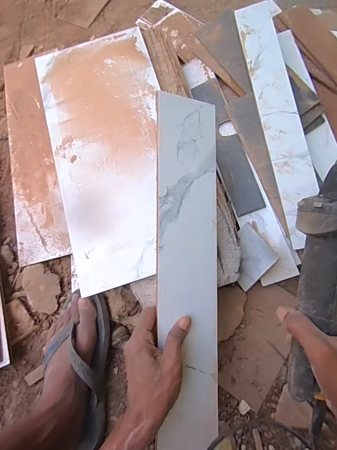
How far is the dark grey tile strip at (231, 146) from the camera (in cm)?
54.5
